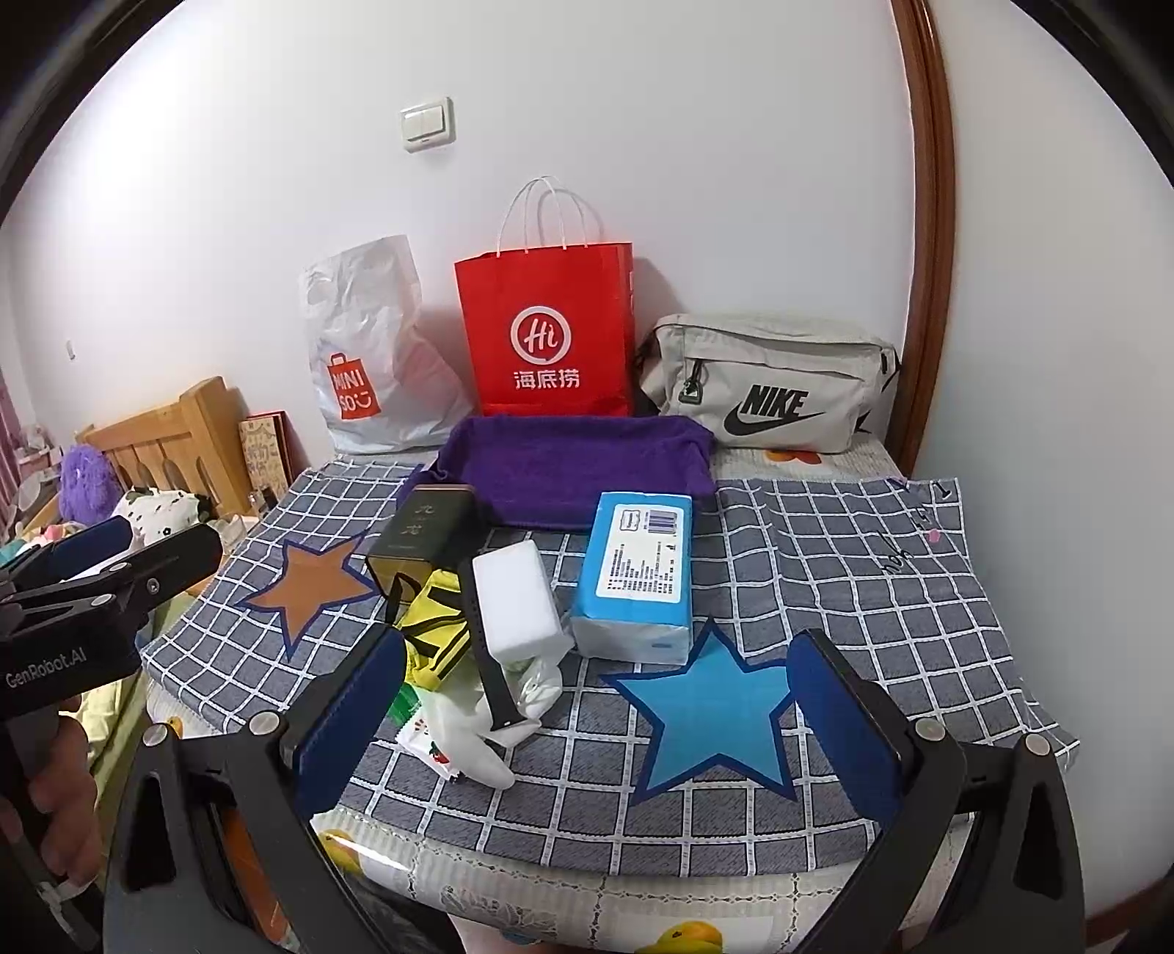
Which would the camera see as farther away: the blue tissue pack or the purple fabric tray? purple fabric tray
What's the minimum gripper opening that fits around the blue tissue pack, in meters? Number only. 0.087
